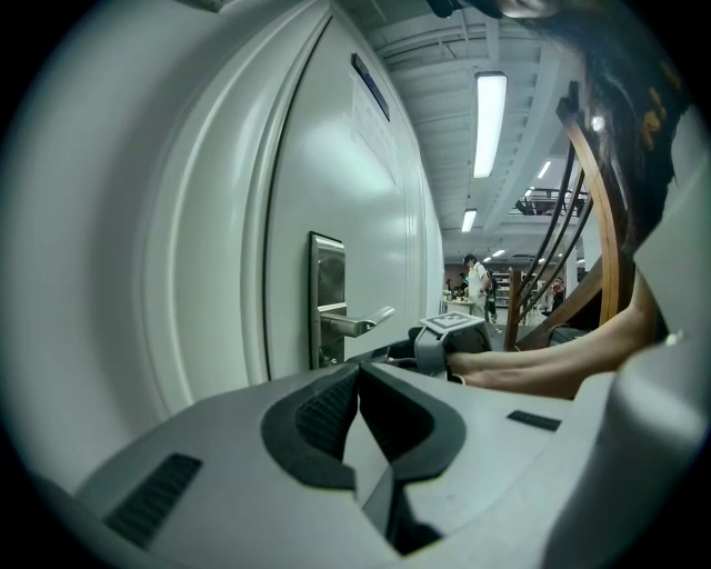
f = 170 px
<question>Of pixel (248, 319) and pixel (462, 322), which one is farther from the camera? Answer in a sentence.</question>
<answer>Pixel (462, 322) is further.</answer>
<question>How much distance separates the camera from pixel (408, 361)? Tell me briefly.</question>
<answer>Around 174 mm.</answer>
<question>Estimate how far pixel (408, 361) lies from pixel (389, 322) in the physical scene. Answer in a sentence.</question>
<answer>It comes to 321 mm.</answer>
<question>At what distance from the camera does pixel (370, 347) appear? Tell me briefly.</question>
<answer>About 381 mm from the camera.</answer>
